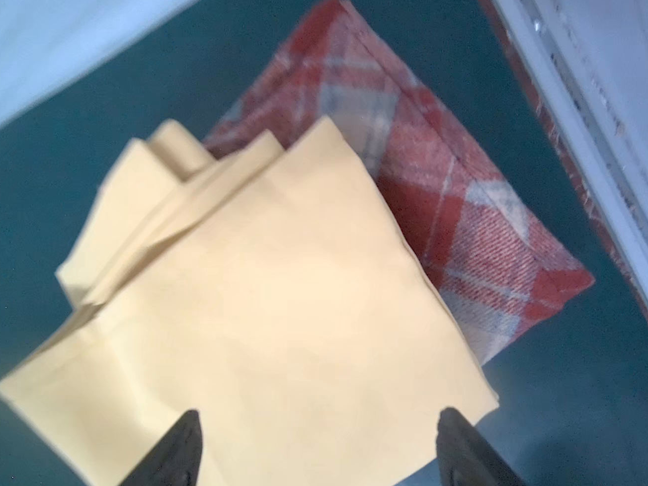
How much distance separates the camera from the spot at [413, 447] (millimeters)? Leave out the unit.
173

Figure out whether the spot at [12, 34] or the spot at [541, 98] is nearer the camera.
spot at [541, 98]

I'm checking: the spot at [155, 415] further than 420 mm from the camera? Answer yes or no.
no

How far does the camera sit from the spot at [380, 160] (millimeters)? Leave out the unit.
184

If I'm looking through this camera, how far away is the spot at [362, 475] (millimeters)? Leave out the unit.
184

